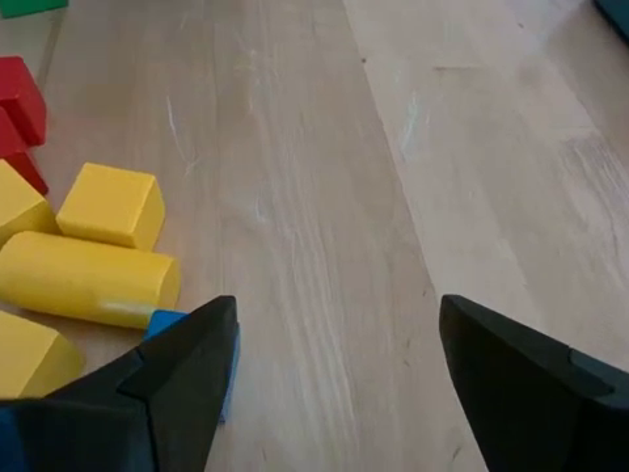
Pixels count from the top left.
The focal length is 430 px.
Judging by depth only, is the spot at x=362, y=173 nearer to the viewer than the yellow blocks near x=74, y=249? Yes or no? no
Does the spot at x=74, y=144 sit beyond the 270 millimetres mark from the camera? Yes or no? no
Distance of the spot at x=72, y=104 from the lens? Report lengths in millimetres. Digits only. 225
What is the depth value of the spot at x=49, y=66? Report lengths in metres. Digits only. 0.237
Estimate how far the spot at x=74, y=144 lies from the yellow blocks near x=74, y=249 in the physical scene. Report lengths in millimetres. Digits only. 83
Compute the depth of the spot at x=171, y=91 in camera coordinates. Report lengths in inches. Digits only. 9.4
